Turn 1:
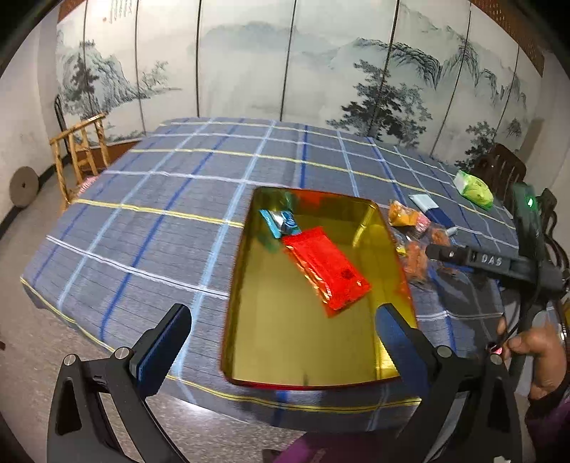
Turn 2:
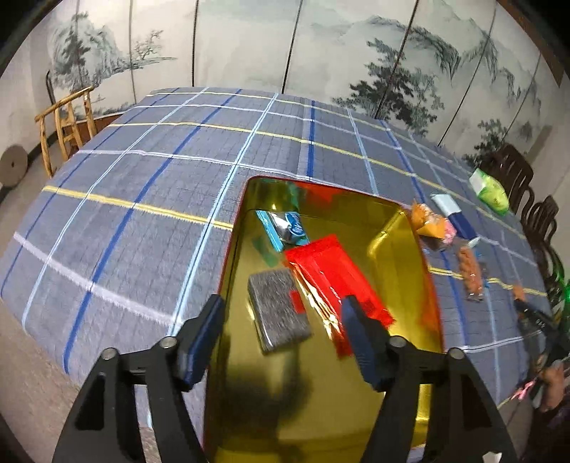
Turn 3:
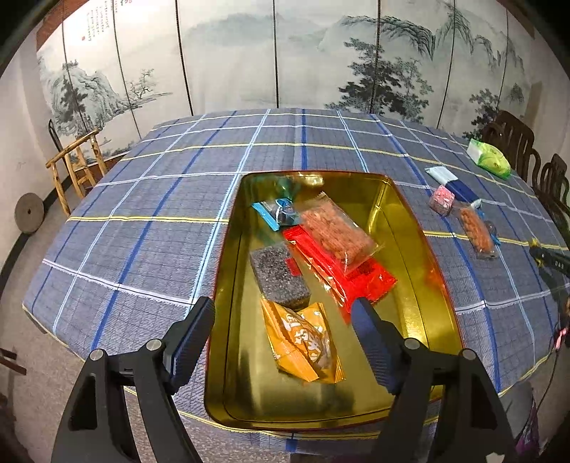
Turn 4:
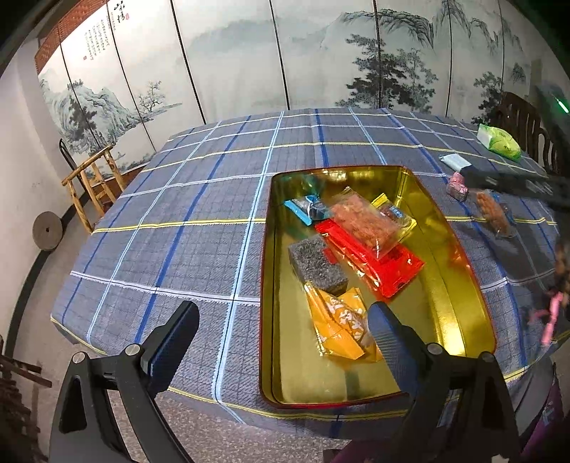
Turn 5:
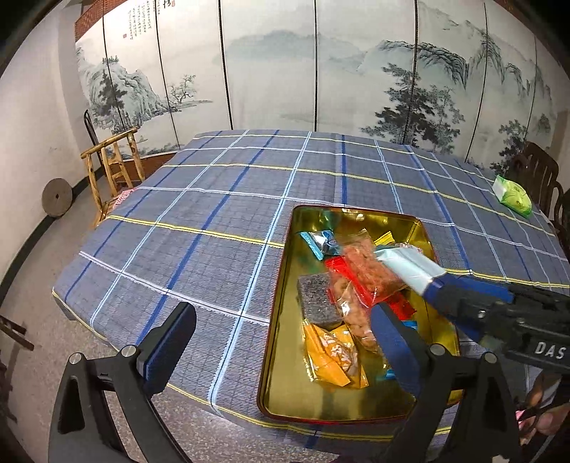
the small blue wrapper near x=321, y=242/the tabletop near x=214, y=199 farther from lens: tabletop
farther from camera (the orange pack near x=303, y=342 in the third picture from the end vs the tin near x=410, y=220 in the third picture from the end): tin
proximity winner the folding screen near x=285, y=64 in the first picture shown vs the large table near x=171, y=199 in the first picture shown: large table
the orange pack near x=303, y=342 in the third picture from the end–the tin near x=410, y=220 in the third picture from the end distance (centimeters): 15.6
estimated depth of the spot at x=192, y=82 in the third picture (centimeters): 88.9
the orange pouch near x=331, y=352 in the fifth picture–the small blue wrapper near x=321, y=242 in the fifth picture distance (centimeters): 13.9
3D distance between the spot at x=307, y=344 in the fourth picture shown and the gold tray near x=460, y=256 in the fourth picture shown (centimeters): 15.7
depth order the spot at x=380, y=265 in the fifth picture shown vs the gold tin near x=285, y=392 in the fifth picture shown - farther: spot at x=380, y=265 in the fifth picture shown
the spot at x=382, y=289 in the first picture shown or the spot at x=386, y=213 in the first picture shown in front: spot at x=382, y=289 in the first picture shown
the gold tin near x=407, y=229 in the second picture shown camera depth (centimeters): 20.8
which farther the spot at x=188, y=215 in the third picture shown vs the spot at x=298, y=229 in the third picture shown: spot at x=188, y=215 in the third picture shown
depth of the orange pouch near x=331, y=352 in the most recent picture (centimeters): 16.1
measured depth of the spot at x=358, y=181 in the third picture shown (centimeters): 24.4
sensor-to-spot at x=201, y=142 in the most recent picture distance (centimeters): 62.0
